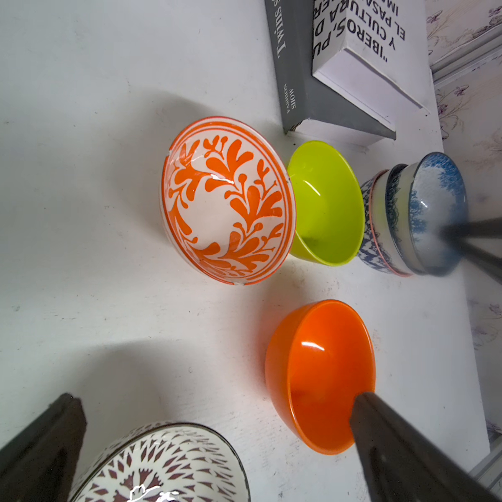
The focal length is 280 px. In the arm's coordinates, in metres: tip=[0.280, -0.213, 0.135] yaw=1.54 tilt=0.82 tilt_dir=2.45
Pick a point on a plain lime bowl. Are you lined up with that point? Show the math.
Plain lime bowl: pixel (329, 232)
Spot straight below the gripper: (122, 347)
Gap right in the image ≈ 0.205 m
Gap up in the image ≈ 0.094 m
Image right, in the arm's axes = (cos(yaw), sin(yaw)) = (cos(1.54), sin(1.54)) = (0.031, 1.000)
Image up, in the arm's axes = (-sin(yaw), cos(yaw)) = (-1.000, 0.031)
Move = gap right × image right + gap up × image up = 0.205 × (0.031, 1.000) + 0.094 × (-1.000, 0.031) = (-0.088, 0.208) m
New position = tip + move = (0.280, -0.213) + (-0.088, 0.208) = (0.192, -0.005) m
Distance to move = √((-0.088)² + 0.208²) = 0.226 m
Lined up (within 0.02 m)? 0.226 ≥ 0.02, so no
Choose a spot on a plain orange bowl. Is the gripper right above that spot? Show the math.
Plain orange bowl: pixel (321, 356)
Spot straight below the gripper: (122, 347)
Gap right in the image ≈ 0.186 m
Gap up in the image ≈ -0.023 m
Image right, in the arm's axes = (cos(yaw), sin(yaw)) = (cos(1.54), sin(1.54)) = (0.031, 1.000)
Image up, in the arm's axes = (-sin(yaw), cos(yaw)) = (-1.000, 0.031)
Move = gap right × image right + gap up × image up = 0.186 × (0.031, 1.000) + (-0.023) × (-1.000, 0.031) = (0.029, 0.185) m
New position = tip + move = (0.280, -0.213) + (0.029, 0.185) = (0.309, -0.028) m
Distance to move = √(0.029² + 0.185²) = 0.187 m
Lined up (within 0.02 m)? 0.187 ≥ 0.02, so no
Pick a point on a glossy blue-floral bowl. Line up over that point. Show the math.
Glossy blue-floral bowl: pixel (426, 195)
Spot straight below the gripper: (122, 347)
Gap right in the image ≈ 0.317 m
Gap up in the image ≈ 0.138 m
Image right, in the arm's axes = (cos(yaw), sin(yaw)) = (cos(1.54), sin(1.54)) = (0.031, 1.000)
Image up, in the arm's axes = (-sin(yaw), cos(yaw)) = (-1.000, 0.031)
Move = gap right × image right + gap up × image up = 0.317 × (0.031, 1.000) + 0.138 × (-1.000, 0.031) = (-0.128, 0.321) m
New position = tip + move = (0.280, -0.213) + (-0.128, 0.321) = (0.152, 0.108) m
Distance to move = √((-0.128)² + 0.321²) = 0.346 m
Lined up to begin with (within 0.02 m)? 0.346 ≥ 0.02, so no
